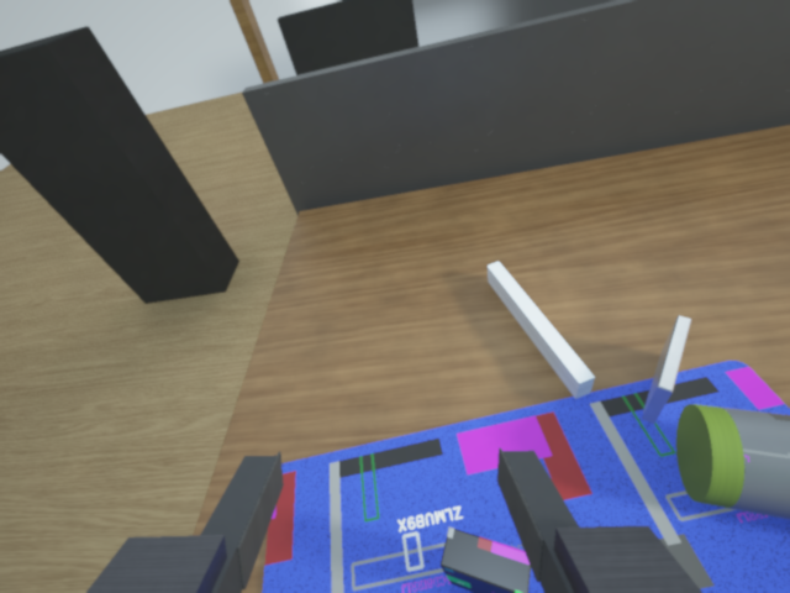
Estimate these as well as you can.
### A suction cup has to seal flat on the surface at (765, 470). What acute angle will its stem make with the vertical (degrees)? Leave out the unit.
34

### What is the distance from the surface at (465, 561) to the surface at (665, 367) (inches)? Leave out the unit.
7.5

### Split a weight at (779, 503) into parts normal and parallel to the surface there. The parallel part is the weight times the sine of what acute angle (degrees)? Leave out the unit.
71

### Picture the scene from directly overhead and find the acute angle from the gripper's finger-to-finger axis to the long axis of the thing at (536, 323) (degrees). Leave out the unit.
74

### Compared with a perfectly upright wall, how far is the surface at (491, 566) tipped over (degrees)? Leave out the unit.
90

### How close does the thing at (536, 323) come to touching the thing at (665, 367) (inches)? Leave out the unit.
1.5

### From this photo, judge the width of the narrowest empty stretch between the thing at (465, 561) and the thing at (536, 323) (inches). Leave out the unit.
5.4

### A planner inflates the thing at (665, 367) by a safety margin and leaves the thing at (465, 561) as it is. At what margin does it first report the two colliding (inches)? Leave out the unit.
5.7

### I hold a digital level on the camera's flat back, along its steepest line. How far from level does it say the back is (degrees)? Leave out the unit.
46

